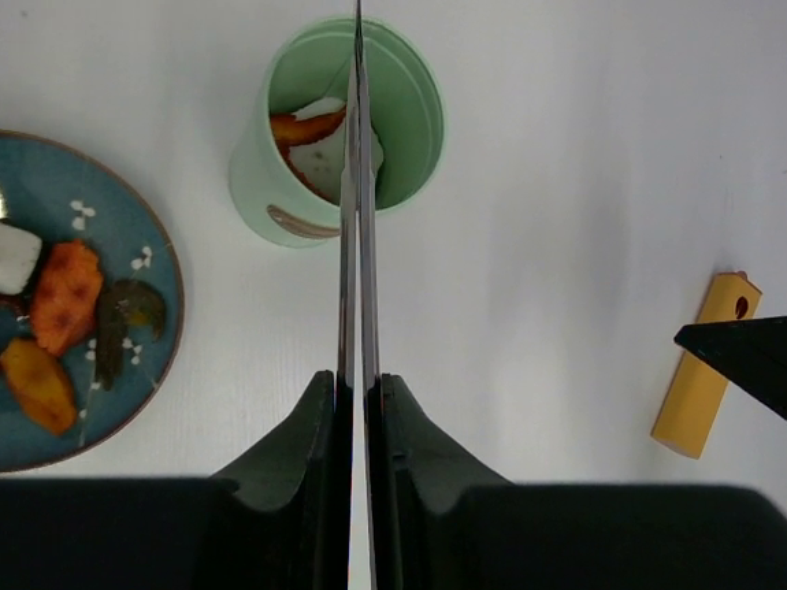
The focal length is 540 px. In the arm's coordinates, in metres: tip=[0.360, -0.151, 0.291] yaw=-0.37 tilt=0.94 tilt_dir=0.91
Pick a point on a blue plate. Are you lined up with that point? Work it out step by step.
Blue plate: pixel (28, 181)
Spot straight below the gripper: (234, 349)
Error right in the picture ≈ -0.136 m
Error up in the picture ≈ 0.111 m
Picture right, in the arm's axes = (cos(yaw), sin(yaw)) = (cos(-0.37), sin(-0.37)) = (0.932, -0.362)
Picture up, in the arm's axes = (-sin(yaw), cos(yaw)) = (0.362, 0.932)
Move = error right × picture right + error up × picture up = -0.136 × (0.932, -0.362) + 0.111 × (0.362, 0.932) = (-0.087, 0.153) m
New position = tip + move = (0.360, -0.151) + (-0.087, 0.153) = (0.273, 0.002) m
Distance to move = √((-0.087)² + 0.153²) = 0.176 m
Lined up (within 0.02 m)? 0.176 ≥ 0.02, so no
